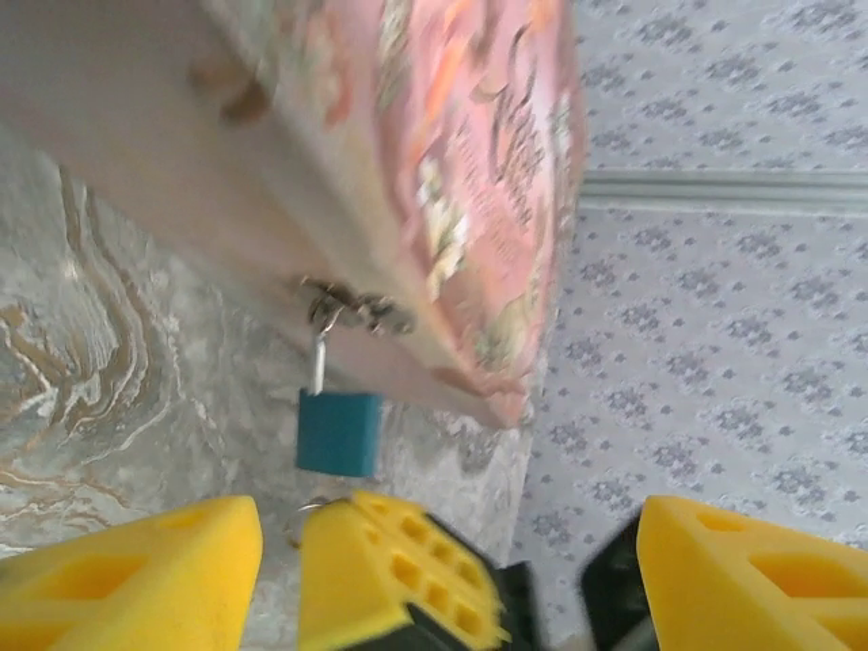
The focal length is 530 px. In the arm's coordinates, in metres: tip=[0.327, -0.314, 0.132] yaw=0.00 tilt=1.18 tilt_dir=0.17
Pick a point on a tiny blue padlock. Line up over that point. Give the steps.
Tiny blue padlock: at (339, 423)
Spot straight below the gripper: (37, 413)
Offset right in the picture: about 0.043 m
Offset up in the picture: about -0.010 m
Picture right, in the arm's axes = (cos(yaw), sin(yaw)) = (cos(0.00), sin(0.00)) = (1.000, 0.000)
Picture up, in the arm's axes = (-sin(yaw), cos(yaw)) = (0.000, 1.000)
Move = offset right * picture right + offset up * picture up = 0.043 * (1.000, 0.000) + (-0.010) * (0.000, 1.000) = (0.043, -0.010) m
New position = tip + move = (0.327, -0.314) + (0.043, -0.010) = (0.370, -0.324) m
Length of the move = sqrt(0.043^2 + (-0.010)^2) = 0.044 m
Lined up to begin with (within 0.02 m)? 0.044 >= 0.02, so no
